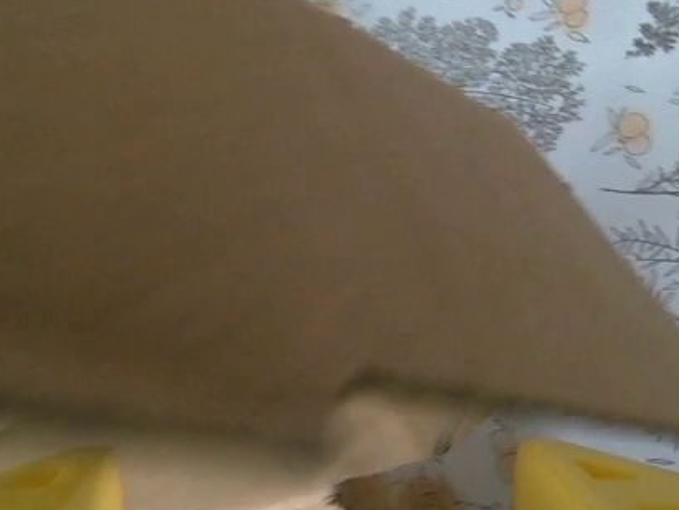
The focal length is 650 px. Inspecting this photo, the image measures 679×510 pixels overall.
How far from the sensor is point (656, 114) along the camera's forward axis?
9.28 inches

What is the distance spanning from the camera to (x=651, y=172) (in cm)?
23.5

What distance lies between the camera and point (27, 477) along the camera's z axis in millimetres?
80

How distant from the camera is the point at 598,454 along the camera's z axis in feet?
0.279

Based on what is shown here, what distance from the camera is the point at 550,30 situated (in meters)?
0.265

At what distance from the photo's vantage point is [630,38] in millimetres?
245

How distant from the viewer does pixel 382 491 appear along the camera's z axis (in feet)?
0.936

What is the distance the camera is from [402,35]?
1.022 feet

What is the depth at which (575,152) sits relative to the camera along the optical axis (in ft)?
0.827

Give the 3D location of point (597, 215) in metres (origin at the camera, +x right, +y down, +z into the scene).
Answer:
(0.096, -0.015, 0.245)
